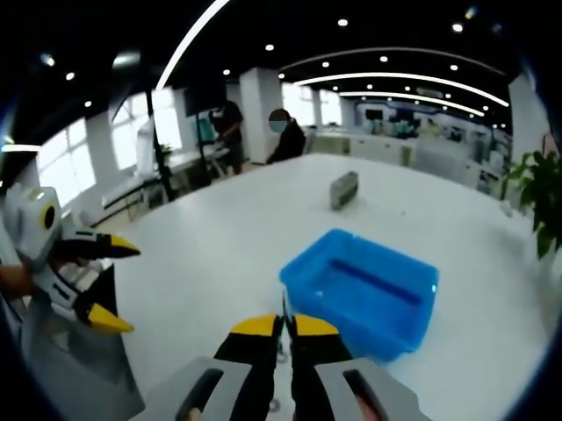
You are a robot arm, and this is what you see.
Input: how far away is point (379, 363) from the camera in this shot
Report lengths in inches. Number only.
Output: 5.4
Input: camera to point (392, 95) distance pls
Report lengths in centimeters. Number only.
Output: 371.5
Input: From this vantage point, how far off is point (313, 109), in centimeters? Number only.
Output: 484.4
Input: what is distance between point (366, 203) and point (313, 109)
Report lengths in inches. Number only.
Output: 220.6
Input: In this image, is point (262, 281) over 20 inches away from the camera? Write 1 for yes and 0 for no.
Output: 0
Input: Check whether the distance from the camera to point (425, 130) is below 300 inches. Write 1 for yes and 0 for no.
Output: 1
